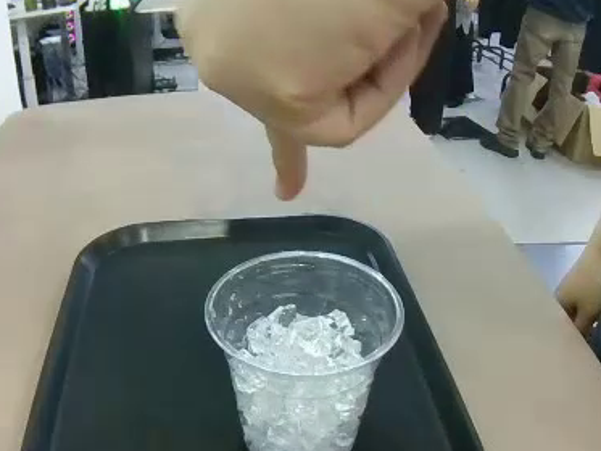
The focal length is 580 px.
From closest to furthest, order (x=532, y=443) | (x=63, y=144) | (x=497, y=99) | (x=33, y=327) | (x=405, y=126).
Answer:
(x=532, y=443)
(x=33, y=327)
(x=63, y=144)
(x=405, y=126)
(x=497, y=99)

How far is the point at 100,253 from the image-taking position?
47.5 cm

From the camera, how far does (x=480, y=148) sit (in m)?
3.03

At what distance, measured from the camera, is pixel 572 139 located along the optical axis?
3016 mm

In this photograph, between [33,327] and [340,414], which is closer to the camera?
[340,414]

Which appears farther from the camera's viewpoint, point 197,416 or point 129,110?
point 129,110

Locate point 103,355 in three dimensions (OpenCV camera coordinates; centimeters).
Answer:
(-13.7, 8.9, 37.7)

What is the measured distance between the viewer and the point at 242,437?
0.32m

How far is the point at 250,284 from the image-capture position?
0.946 feet

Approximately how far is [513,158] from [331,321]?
293.1 cm

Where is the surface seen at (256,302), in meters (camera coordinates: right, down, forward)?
(-0.022, 0.039, 0.289)

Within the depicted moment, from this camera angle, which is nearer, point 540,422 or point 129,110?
point 540,422

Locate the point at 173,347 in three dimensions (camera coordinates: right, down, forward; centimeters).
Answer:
(-8.9, 8.4, 38.8)

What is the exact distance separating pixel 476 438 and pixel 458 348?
9.5cm

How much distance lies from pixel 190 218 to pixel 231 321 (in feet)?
0.91

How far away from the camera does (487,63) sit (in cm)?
432.0

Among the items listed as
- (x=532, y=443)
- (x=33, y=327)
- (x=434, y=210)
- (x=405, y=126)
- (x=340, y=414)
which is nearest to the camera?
(x=340, y=414)

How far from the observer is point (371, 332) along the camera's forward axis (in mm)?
277

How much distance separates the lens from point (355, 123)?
195mm

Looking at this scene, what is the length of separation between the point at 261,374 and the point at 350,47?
145 mm

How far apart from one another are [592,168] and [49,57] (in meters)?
3.27

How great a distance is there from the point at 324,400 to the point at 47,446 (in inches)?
7.06

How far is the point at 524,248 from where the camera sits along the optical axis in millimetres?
2186
